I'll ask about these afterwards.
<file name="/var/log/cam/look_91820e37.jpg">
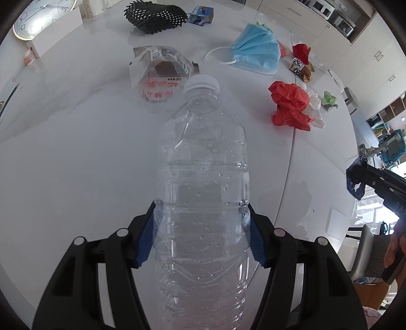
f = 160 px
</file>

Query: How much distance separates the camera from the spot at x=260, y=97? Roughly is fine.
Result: It's about 209mm away.
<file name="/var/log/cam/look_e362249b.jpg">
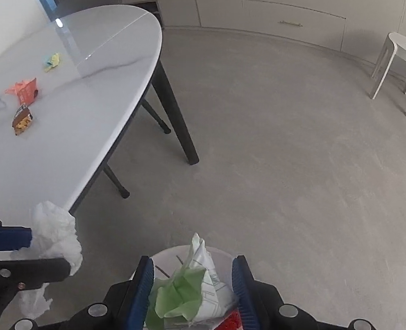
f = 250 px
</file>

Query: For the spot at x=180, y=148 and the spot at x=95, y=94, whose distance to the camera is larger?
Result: the spot at x=180, y=148
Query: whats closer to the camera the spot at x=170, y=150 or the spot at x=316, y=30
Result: The spot at x=170, y=150 is closest.
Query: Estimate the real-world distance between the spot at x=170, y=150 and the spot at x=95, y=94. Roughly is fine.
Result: I'd say 896mm.
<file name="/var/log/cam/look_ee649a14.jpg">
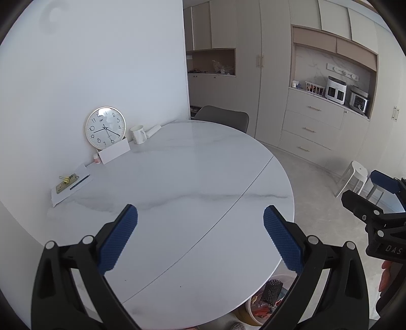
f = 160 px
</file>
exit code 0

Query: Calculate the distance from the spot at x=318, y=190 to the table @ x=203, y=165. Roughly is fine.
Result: They're about 1608mm apart.
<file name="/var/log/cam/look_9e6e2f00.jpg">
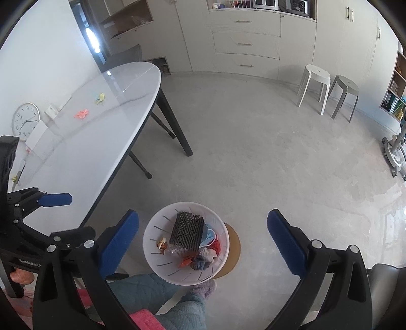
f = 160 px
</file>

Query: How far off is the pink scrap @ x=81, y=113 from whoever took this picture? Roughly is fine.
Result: I'd say 459mm.
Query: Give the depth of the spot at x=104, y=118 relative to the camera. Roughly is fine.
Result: Somewhere near 407mm.
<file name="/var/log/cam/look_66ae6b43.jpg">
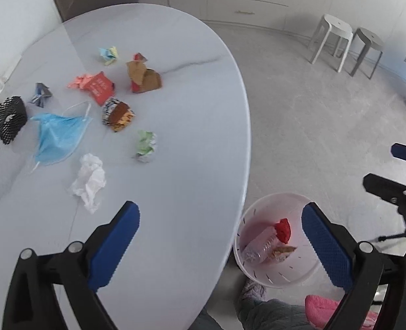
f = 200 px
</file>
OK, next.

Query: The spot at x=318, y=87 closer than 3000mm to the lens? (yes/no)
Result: Yes
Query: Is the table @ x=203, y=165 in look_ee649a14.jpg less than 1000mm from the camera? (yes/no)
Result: Yes
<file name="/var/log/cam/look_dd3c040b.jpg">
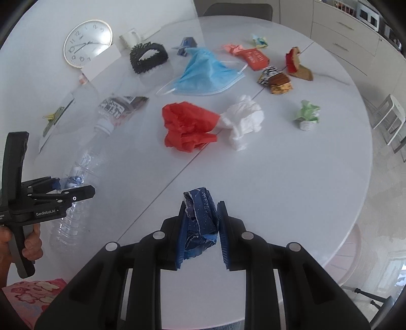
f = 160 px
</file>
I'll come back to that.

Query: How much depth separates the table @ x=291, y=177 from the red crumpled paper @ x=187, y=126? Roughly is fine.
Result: Something like 28mm.
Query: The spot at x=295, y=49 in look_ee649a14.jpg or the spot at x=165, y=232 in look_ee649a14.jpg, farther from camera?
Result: That would be the spot at x=295, y=49 in look_ee649a14.jpg.
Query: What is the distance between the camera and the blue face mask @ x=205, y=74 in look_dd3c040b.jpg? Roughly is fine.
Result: Estimated at 227mm.
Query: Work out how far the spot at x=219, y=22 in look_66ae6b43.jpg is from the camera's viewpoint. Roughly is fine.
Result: It's about 1713mm away.
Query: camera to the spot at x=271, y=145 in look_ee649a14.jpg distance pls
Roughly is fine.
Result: Roughly 2198mm from the viewpoint.
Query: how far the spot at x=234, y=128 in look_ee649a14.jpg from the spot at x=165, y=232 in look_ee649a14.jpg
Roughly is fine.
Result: About 807mm, straight-line.
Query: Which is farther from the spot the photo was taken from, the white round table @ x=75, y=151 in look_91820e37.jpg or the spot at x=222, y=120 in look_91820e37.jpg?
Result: The white round table @ x=75, y=151 in look_91820e37.jpg lies farther out.
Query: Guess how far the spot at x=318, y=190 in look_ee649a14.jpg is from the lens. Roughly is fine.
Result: Depth: 1462mm.
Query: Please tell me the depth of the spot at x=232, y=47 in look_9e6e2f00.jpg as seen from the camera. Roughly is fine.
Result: Maybe 1446mm.
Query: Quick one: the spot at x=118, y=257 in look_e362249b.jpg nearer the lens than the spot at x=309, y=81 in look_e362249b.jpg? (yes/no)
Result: Yes
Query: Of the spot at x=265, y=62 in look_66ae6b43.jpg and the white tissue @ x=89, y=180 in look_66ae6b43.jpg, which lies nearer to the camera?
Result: The white tissue @ x=89, y=180 in look_66ae6b43.jpg is in front.
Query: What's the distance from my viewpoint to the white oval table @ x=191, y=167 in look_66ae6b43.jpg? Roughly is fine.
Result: Approximately 295mm.
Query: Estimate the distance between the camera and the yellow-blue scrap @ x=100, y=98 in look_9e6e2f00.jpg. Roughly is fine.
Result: Around 483mm.
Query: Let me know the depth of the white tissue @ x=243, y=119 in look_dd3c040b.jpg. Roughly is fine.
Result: Estimated at 188mm.
